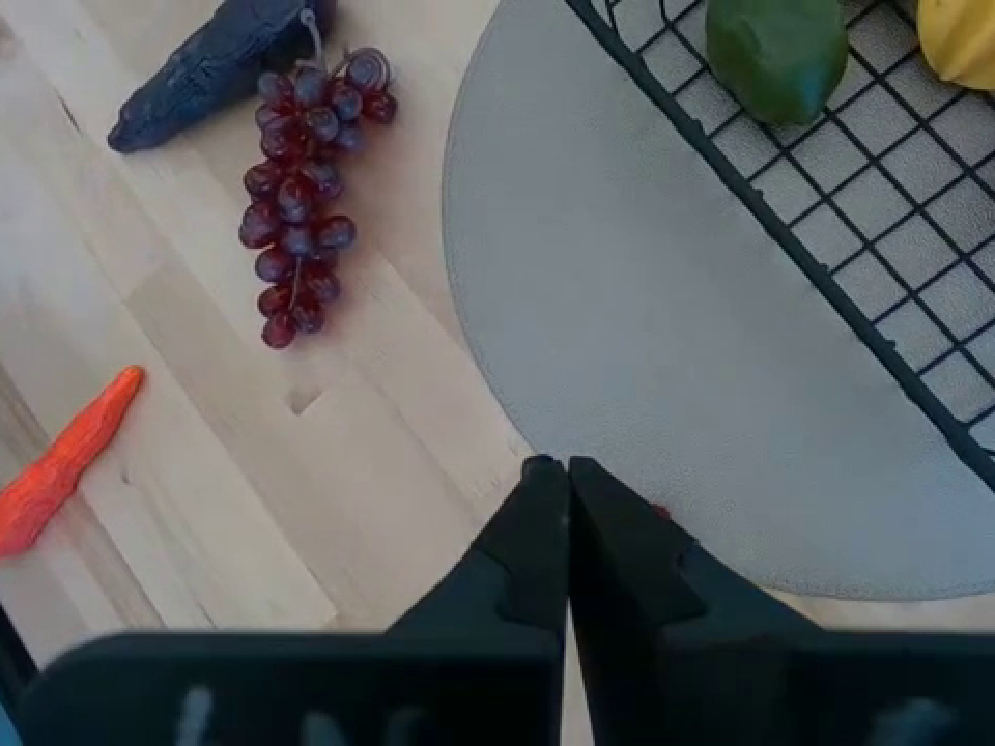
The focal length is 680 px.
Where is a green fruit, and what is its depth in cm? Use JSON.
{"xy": [778, 40], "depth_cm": 27.6}
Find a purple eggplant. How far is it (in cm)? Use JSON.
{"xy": [251, 40], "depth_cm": 35.2}
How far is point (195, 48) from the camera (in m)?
0.361
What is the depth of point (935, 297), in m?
0.295
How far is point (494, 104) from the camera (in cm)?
34.7
